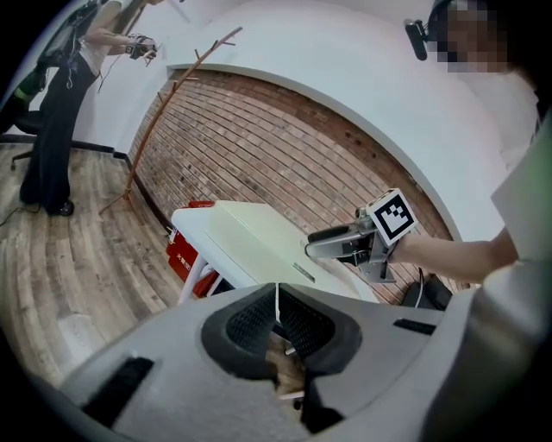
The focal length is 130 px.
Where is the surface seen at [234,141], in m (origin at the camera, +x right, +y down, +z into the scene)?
(-0.278, -0.526, 0.780)

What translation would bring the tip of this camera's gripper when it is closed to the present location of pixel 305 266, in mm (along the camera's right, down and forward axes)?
(40, 21, 85)

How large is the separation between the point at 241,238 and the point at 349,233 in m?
0.175

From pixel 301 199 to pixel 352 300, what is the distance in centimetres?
68.1

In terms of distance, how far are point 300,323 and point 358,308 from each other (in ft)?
0.130

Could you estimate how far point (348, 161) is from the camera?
0.644m

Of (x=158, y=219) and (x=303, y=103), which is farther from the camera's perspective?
(x=158, y=219)

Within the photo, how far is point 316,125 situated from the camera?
2.166 ft

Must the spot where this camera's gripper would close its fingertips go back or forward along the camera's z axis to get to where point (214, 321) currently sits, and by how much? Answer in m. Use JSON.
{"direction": "back", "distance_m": 0.057}

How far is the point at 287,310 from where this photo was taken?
9.0cm

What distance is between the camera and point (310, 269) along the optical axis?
0.197 meters

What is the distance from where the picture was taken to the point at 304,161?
2.291 ft

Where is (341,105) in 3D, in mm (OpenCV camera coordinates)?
(346, -591, 506)

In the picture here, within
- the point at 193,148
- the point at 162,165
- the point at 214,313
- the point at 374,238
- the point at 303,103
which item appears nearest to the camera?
the point at 214,313

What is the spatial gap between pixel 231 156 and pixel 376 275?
3.042 feet

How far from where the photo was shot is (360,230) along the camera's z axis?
0.189 meters

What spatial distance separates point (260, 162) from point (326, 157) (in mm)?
387

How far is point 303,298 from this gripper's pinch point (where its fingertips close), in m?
0.032

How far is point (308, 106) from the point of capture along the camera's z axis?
2.145 feet

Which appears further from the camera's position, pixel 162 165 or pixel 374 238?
pixel 162 165

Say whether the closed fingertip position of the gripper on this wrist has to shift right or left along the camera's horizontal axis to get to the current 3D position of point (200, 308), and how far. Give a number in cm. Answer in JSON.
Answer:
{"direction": "left", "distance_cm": 5.4}

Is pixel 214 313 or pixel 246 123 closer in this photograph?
pixel 214 313

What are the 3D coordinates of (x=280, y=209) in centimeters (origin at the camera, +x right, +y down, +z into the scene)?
(3.1, -5.7, 75.5)

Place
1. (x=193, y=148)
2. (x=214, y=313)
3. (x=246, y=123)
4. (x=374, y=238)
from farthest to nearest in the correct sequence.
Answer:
(x=193, y=148) > (x=246, y=123) > (x=374, y=238) > (x=214, y=313)

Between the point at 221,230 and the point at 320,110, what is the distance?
35.59 inches

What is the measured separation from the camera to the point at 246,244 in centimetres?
17.4

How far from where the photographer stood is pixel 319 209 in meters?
0.706
